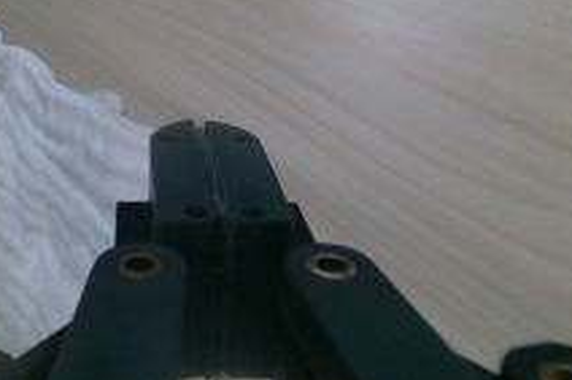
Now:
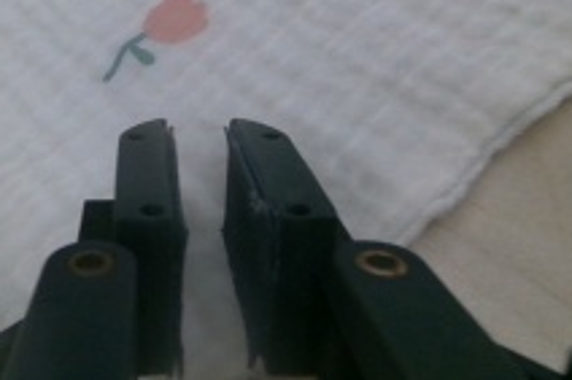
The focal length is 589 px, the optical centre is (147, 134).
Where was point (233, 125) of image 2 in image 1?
on the gripper
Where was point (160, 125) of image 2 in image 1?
on the gripper
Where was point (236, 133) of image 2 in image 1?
on the gripper
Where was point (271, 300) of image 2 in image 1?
on the gripper
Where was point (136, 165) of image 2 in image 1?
on the gripper
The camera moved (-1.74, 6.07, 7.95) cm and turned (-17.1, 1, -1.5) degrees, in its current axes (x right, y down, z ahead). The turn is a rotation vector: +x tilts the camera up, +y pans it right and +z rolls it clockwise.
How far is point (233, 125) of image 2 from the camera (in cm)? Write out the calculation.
In image 1: it moves with the camera, so can't triangulate
Depth by eye ~ 9.5 cm
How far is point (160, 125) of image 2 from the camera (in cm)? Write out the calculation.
In image 1: it moves with the camera, so can't triangulate
Depth by eye ~ 9.5 cm
